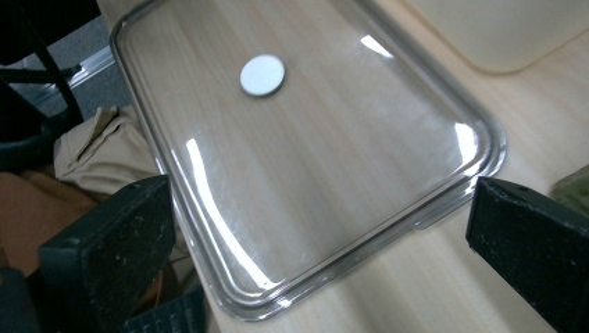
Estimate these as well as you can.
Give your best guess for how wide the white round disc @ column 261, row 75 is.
1.4 inches

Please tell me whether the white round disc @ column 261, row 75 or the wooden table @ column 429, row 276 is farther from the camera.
the white round disc

